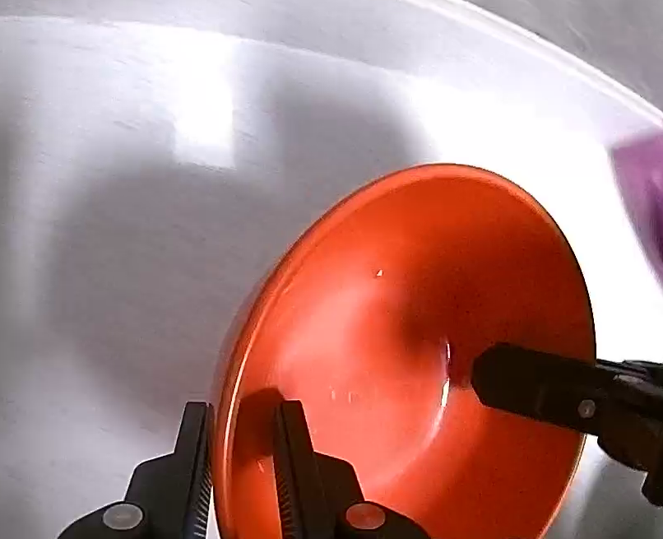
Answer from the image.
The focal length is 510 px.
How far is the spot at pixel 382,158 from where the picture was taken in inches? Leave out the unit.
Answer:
9.5
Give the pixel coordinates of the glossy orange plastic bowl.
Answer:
407,372
